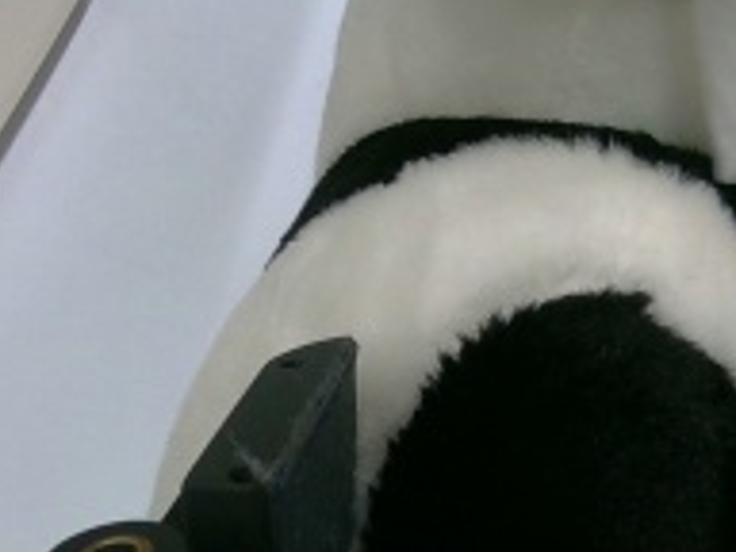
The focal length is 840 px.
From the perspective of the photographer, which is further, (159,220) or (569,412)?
(159,220)

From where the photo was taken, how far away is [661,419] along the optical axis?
0.328 feet

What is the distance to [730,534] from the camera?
9.0 cm

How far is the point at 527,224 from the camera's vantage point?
13.8cm

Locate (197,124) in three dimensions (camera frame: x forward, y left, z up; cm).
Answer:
(30.2, 5.7, 5.1)

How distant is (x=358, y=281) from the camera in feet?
0.421

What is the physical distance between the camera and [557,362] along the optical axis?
122 mm

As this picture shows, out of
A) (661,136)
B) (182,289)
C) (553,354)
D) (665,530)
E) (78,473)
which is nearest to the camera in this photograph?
(665,530)

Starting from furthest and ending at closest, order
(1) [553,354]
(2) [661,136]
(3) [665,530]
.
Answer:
1. (2) [661,136]
2. (1) [553,354]
3. (3) [665,530]

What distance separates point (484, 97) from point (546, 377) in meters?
0.069

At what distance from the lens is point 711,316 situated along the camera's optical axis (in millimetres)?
117

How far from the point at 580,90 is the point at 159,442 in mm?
158

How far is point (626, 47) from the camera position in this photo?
156 millimetres

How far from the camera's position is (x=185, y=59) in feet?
1.040

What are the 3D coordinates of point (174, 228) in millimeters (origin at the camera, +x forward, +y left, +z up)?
(283, 61, 15)

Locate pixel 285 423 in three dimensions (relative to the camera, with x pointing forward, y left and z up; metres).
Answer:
(0.083, 0.008, -0.015)

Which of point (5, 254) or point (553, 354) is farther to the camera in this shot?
point (5, 254)

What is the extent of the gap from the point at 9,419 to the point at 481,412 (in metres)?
0.189

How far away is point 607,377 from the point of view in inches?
4.27

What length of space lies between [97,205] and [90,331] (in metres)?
0.046

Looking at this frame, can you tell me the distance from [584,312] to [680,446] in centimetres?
3.5

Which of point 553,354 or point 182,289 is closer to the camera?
point 553,354

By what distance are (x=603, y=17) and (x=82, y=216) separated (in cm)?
19.1
